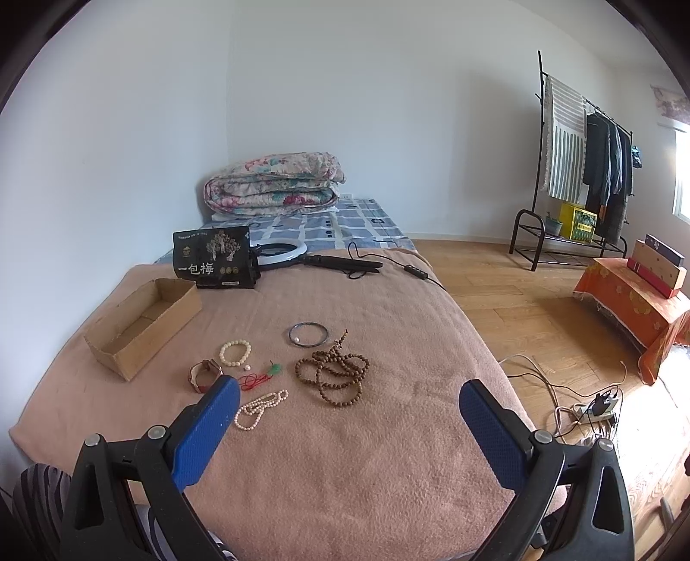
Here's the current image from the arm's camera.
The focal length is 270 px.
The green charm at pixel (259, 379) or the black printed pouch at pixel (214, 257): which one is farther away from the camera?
The black printed pouch is further.
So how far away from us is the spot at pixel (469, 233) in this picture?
1928 mm or so.
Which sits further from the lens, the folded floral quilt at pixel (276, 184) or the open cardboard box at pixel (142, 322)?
The farther one is the folded floral quilt.
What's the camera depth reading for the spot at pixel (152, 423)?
The depth is 279 mm.
